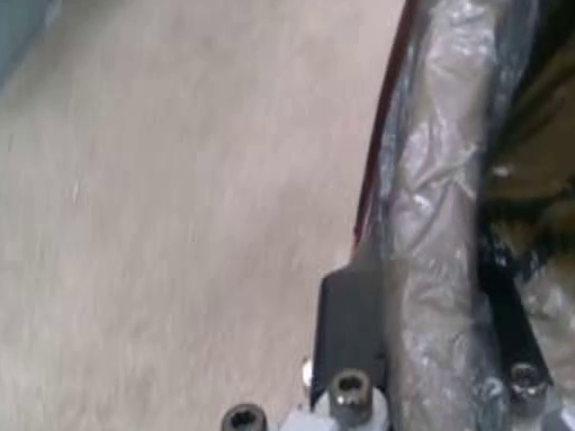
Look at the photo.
Find the depth of the point at (x=214, y=383).
About 489 millimeters

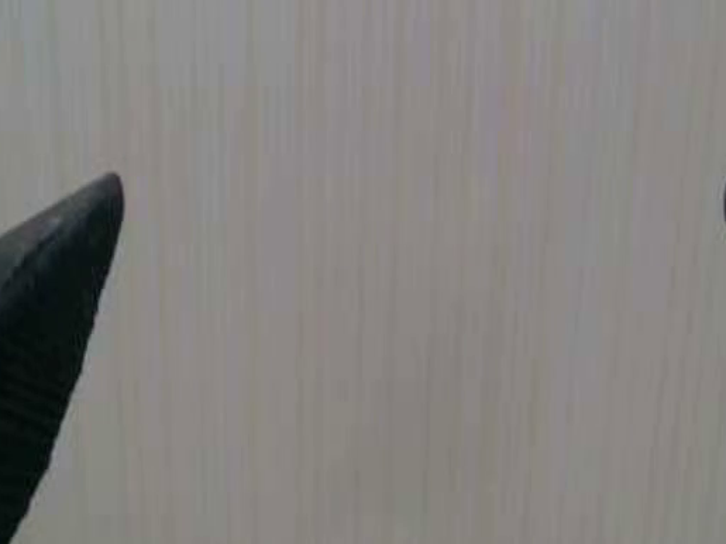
Find the depth of the point at (x=392, y=319).
About 672 millimeters

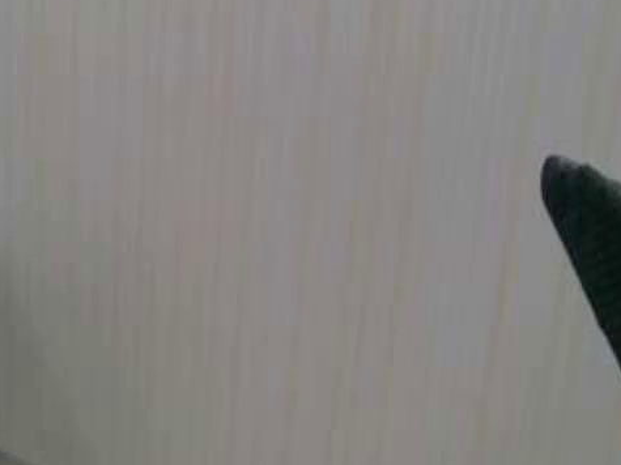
Find the depth of the point at (x=490, y=145).
About 606 millimeters

